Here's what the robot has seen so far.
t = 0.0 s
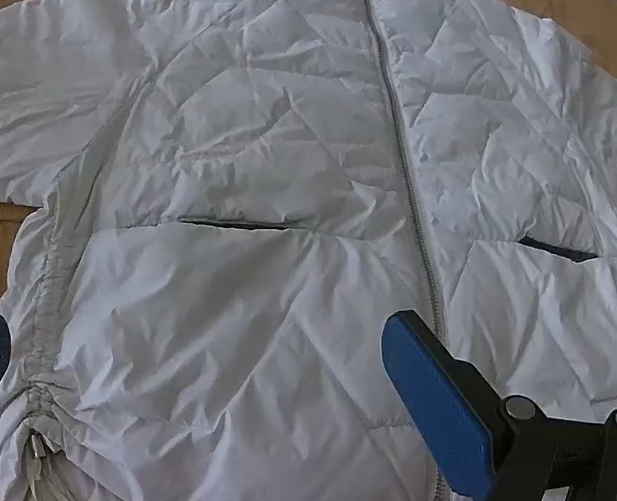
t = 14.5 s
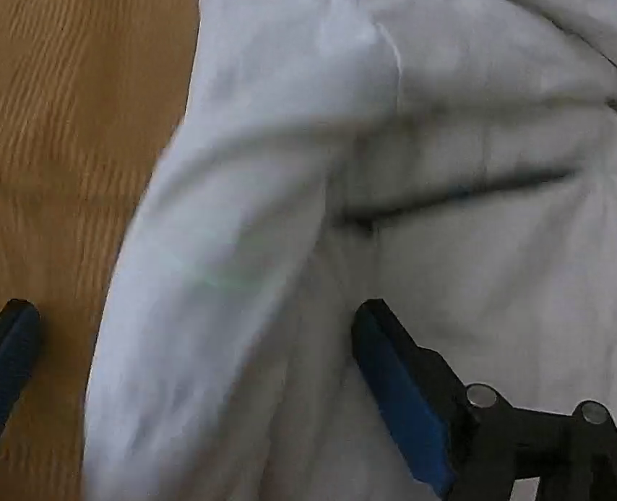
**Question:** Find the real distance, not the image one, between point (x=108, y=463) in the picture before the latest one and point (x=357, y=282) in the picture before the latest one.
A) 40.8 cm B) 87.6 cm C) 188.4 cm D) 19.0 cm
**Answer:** D

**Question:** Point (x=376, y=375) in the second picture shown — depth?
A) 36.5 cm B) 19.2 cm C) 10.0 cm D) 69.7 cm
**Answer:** C

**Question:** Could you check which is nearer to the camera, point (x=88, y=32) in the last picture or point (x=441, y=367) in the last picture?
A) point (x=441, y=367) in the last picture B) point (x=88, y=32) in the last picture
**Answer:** A

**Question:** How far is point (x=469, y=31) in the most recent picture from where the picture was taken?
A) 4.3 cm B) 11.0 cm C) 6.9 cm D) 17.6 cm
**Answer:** B

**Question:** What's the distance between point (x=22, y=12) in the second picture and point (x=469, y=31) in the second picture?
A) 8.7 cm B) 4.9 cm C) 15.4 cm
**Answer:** C

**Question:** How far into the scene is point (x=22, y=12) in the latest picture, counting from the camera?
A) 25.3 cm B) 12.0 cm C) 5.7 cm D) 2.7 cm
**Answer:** B

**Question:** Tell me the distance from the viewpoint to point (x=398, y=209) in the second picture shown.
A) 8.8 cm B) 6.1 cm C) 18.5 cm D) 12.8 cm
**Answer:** D

